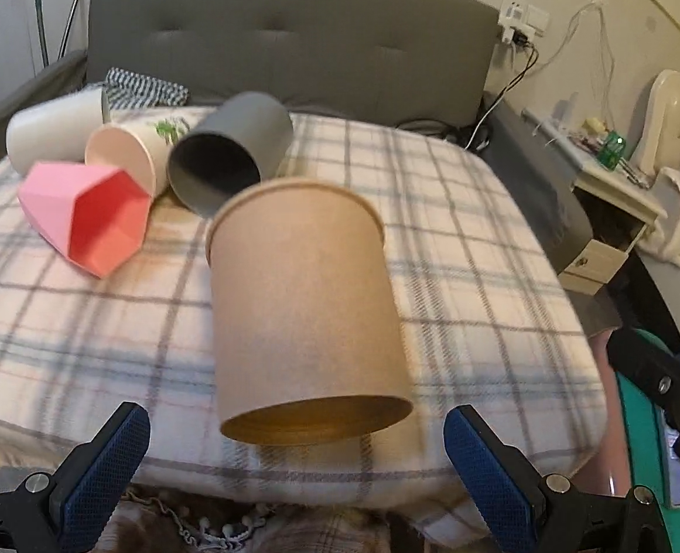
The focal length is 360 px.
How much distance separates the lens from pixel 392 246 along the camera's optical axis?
10.34 inches

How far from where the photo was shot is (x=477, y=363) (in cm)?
20.5

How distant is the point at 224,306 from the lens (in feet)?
0.412

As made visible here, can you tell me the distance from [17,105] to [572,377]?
3.693 feet

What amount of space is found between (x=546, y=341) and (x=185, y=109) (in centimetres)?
44.1

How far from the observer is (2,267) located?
0.564ft

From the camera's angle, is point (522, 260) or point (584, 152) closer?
point (522, 260)

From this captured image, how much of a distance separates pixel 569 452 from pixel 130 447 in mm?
232

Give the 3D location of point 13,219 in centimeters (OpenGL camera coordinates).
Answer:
(-26.5, 5.5, -20.4)

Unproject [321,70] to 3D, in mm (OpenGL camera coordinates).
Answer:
(-32, 542, -834)

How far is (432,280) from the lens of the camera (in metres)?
0.246

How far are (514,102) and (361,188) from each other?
3.381ft

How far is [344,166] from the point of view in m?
0.332

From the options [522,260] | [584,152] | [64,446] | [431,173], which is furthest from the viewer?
[584,152]

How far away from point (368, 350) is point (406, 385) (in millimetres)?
21

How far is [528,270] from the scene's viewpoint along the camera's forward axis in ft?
0.936

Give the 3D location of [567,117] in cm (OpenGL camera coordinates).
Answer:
(75.5, 52.5, -92.0)

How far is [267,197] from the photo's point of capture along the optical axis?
13.8cm

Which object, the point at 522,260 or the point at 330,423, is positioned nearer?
the point at 330,423

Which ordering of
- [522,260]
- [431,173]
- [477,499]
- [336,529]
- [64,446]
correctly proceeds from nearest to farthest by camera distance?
[477,499] → [64,446] → [336,529] → [522,260] → [431,173]

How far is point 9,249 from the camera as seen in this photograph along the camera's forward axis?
184mm

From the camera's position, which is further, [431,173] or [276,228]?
[431,173]

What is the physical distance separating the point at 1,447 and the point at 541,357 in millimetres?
348
